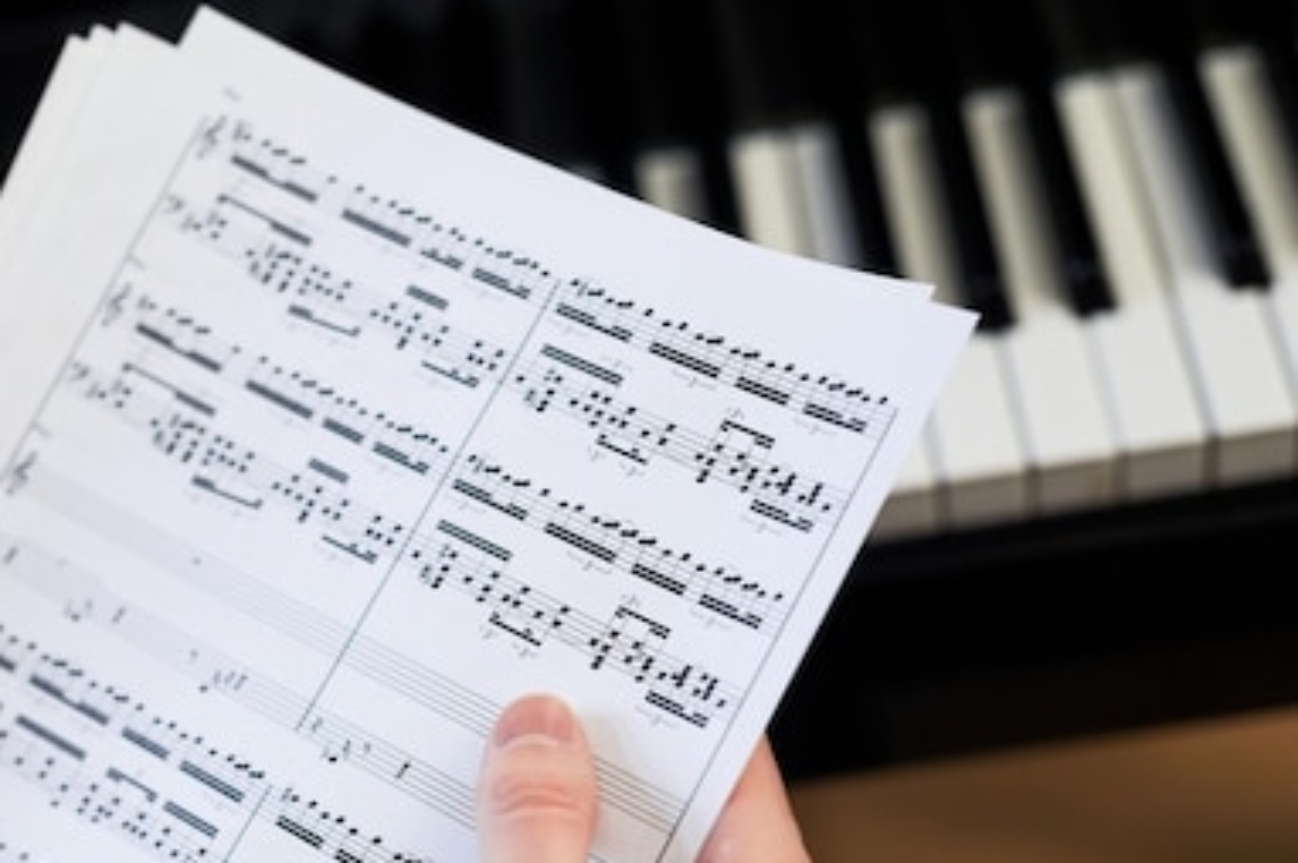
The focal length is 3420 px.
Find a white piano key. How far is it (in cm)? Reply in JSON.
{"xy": [1136, 307], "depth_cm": 99.9}
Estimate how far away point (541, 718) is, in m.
0.842
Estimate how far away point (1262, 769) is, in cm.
138.5
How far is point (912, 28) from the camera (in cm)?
105.5
